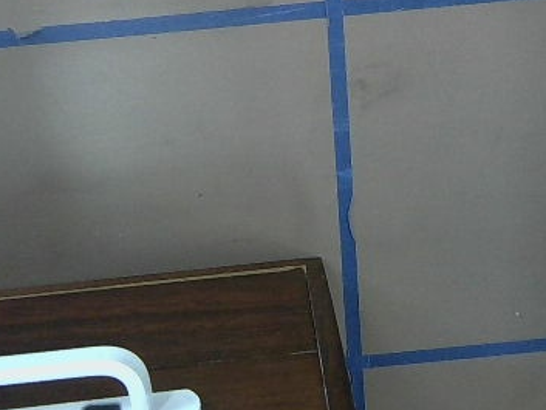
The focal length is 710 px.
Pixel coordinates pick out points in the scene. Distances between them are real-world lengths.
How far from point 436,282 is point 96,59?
0.26 metres

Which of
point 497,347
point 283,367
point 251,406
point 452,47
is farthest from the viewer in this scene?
point 497,347

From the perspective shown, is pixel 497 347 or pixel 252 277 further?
pixel 497 347

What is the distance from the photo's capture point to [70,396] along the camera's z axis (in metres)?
0.36

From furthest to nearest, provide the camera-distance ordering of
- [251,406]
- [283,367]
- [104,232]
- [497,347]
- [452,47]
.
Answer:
[497,347] → [104,232] → [452,47] → [283,367] → [251,406]

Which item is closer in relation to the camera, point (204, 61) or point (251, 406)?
point (251, 406)

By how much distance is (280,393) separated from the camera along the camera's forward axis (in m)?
0.34

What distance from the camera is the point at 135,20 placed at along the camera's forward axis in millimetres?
418

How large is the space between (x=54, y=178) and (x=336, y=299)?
198 mm

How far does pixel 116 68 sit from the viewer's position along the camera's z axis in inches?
16.84

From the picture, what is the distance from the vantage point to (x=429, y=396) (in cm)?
50.7

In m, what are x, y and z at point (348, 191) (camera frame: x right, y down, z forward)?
(0.048, -0.009, 0.456)

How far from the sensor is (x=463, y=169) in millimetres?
452

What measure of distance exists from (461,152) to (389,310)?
0.12m

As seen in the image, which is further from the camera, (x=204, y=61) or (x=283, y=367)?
(x=204, y=61)

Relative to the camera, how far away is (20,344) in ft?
1.33

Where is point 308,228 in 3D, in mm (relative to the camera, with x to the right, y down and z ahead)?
(23, 15, 463)

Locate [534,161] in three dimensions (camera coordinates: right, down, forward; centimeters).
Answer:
(16.6, -2.7, 45.0)

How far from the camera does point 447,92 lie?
1.426 ft

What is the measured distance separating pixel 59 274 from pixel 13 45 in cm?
14.9

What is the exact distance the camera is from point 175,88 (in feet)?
1.42

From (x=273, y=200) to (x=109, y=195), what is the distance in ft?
0.34

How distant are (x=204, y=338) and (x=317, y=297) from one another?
2.72 inches
